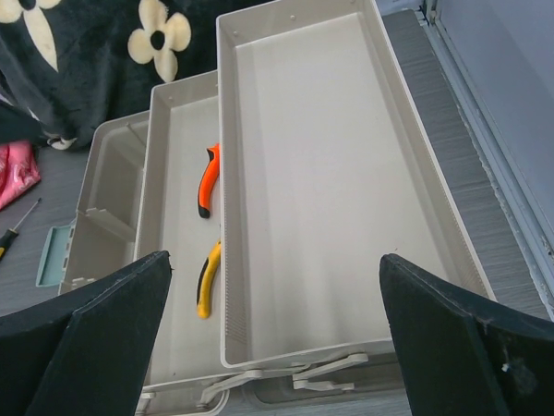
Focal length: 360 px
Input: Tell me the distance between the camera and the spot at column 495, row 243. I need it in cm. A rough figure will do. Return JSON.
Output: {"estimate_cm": 44}
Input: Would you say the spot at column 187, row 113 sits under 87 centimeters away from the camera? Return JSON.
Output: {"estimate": true}
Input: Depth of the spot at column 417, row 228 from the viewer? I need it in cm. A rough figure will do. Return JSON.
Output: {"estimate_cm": 28}
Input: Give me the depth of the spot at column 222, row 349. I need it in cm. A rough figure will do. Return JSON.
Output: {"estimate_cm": 23}
